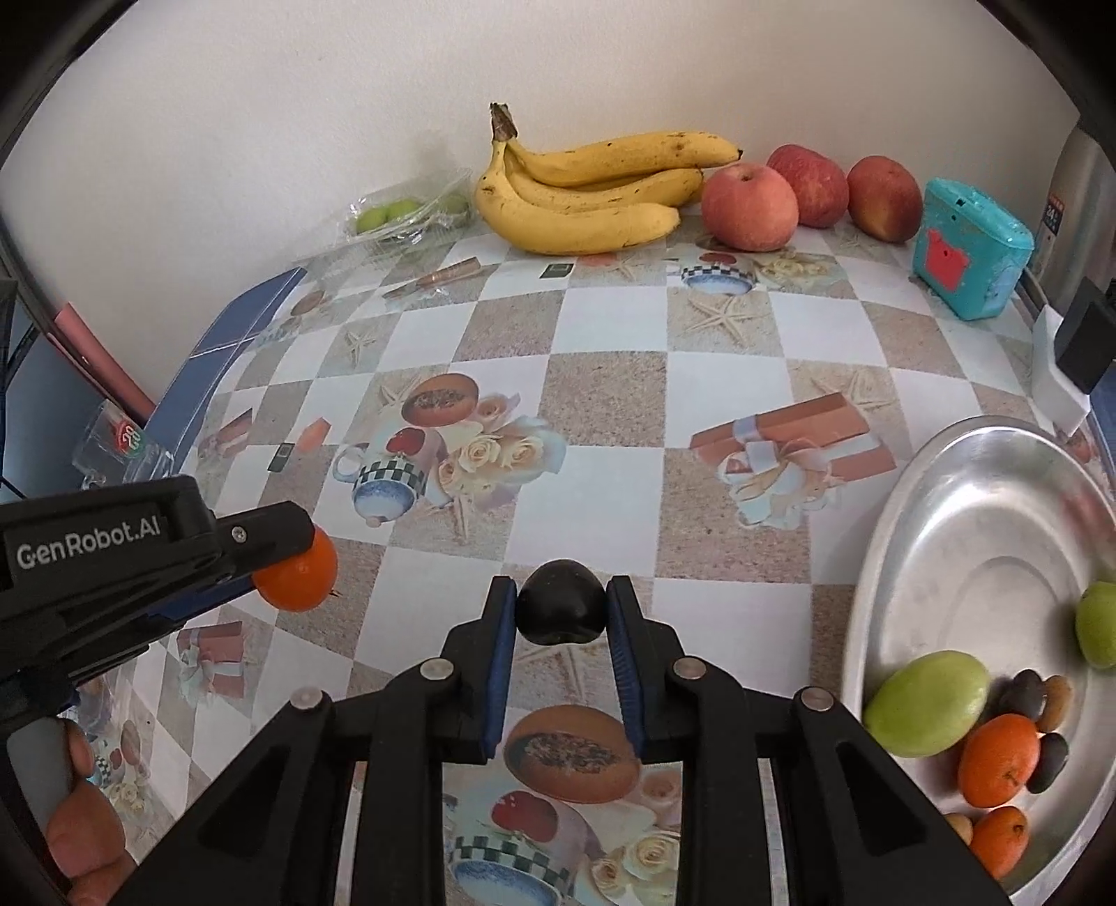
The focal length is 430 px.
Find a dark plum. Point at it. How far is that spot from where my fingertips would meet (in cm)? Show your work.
Where the fingertips would meet: pixel (559, 597), depth ≈ 12.9 cm
Dark plum: pixel (559, 610), depth ≈ 10.8 cm
Ahead = object depth - fingertip depth = 10.8 - 12.9 = -2.1 cm
Right of the fingertips ≈ 0.0 cm
Down from the fingertips ≈ -0.2 cm
Total distance = √(ahead² + right² + down²) = √((-2.1)² + 0.0² + (-0.2)²) = 2.1 cm
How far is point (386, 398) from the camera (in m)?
0.259
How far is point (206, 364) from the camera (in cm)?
42.2
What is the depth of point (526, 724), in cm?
14.7
